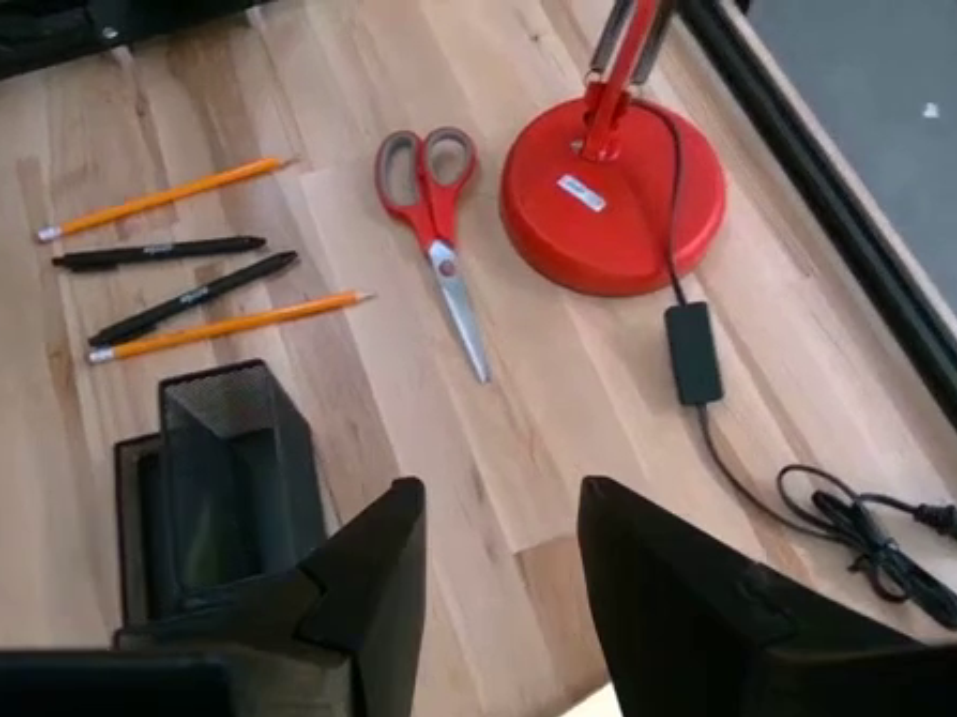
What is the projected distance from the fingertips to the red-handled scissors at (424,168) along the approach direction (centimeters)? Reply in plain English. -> To be level with the red-handled scissors at (424,168), the gripper must still advance 40.1 cm.
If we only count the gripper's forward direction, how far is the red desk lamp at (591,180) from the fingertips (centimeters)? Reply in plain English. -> The forward offset of the red desk lamp at (591,180) from the gripper's fingertips along the gripper's pointing direction is 37.6 cm.
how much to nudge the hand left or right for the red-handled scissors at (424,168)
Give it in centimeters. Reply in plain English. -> The TCP must translate sideways to align with the red-handled scissors at (424,168), by 2.6 cm to the left.
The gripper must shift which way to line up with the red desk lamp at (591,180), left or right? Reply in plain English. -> In the photo, the red desk lamp at (591,180) is found to the right of the gripper.
